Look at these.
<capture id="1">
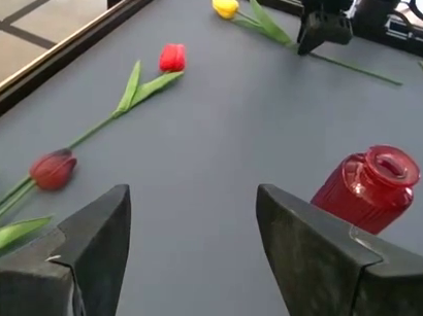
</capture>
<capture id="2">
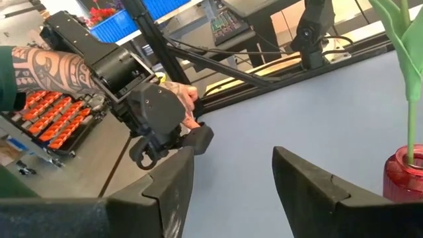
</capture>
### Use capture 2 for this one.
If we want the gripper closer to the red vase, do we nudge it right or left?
Right

